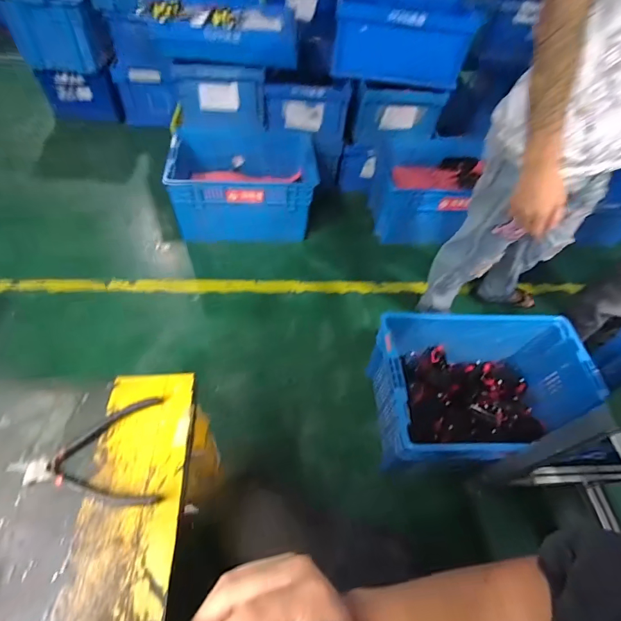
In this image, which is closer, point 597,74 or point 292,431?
point 597,74

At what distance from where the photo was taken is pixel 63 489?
35.1 centimetres

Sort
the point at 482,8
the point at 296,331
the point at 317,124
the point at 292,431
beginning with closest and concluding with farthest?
the point at 292,431 < the point at 296,331 < the point at 317,124 < the point at 482,8

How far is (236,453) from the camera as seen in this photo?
1.048 m

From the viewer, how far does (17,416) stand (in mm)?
397

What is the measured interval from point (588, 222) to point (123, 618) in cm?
225.2

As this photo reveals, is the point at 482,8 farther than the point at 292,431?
Yes

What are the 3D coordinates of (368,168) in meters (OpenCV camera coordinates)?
(0.275, -0.674, 1.729)

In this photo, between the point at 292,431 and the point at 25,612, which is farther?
the point at 292,431

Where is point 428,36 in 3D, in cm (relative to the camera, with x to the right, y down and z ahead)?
(46.0, -107.1, 142.3)

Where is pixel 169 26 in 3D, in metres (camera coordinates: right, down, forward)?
(-0.505, -1.013, 1.301)

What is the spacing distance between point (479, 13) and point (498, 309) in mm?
1498

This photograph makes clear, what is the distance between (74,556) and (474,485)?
3.327 feet

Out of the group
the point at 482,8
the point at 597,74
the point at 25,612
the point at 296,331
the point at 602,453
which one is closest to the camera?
the point at 25,612

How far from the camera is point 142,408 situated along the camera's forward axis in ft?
1.345

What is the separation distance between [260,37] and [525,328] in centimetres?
140.5

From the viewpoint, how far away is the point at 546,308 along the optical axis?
1644 mm

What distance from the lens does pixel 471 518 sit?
1.007m

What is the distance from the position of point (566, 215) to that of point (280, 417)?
3.292 ft

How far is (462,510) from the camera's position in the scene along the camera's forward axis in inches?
39.66

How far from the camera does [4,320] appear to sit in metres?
1.272

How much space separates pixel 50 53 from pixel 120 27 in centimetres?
40.4

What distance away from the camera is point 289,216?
145.8cm
